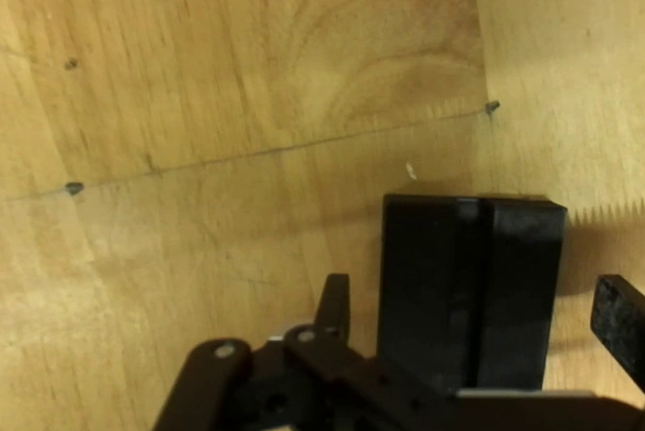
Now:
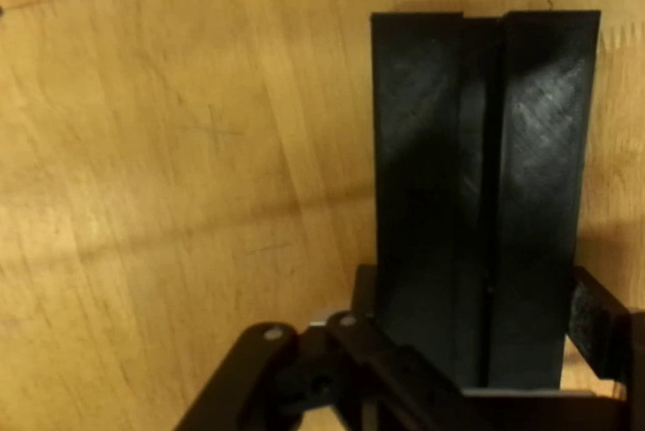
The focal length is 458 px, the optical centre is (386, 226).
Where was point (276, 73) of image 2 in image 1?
[311, 237]
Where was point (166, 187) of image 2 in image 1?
[209, 327]
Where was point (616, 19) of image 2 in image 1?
[587, 202]
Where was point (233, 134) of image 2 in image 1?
[271, 284]
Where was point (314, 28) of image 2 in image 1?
[344, 204]
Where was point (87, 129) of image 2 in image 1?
[145, 279]
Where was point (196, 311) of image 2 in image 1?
hidden
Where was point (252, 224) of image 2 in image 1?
hidden
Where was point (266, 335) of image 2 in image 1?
on the gripper
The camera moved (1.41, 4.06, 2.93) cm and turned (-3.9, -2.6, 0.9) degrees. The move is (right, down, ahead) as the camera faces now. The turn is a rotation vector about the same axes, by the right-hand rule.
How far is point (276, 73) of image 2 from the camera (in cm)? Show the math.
Match in image 1: (311, 237)
Lens distortion: small
Without the rotation = (311, 237) rotated by (3.9, 2.6, -0.9) degrees = (332, 207)
Shift in y = 207 − 73 = 134 px
Pixels from centre = 207 − 226 = -19 px
Depth = (focal length × move down − pixels from centre × move ahead) / shift = (458 × 4.06 − (-19) × 2.93) / 134 = (1859.48 − (-55.67)) / 134 = 1915.15 / 134 = 14.3 cm
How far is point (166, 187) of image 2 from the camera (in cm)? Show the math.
Match in image 1: (209, 327)
Lens distortion: small
Without the rotation = (209, 327) rotated by (3.9, 2.6, -0.9) degrees = (236, 296)
Shift in y = 296 − 187 = 109 px
Pixels from centre = 296 − 226 = 70 px
Depth = (focal length × move down − pixels from centre × move ahead) / shift = (458 × 4.06 − 70 × 2.93) / 109 = (1859.48 − 205.1) / 109 = 1654.38 / 109 = 15.2 cm
